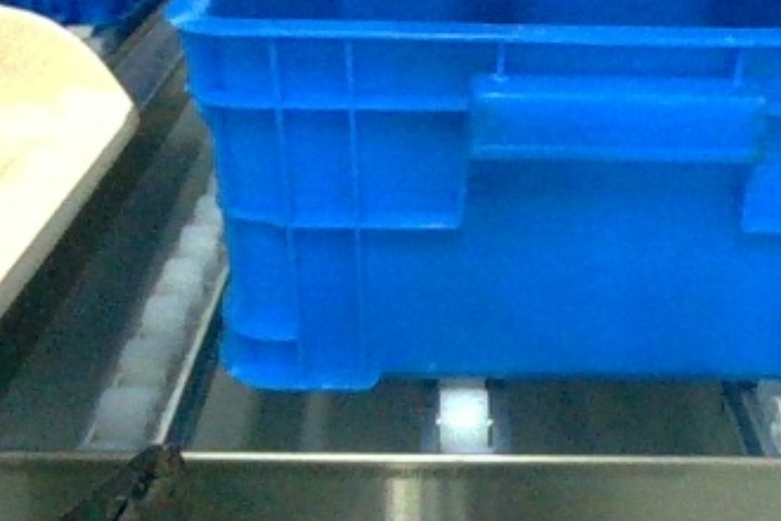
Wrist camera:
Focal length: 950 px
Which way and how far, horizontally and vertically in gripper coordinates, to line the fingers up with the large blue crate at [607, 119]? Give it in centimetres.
It's 4.0 cm right and 5.6 cm down.
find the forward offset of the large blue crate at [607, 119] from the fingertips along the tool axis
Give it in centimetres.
23.9 cm along the approach axis.
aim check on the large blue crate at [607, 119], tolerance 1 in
no
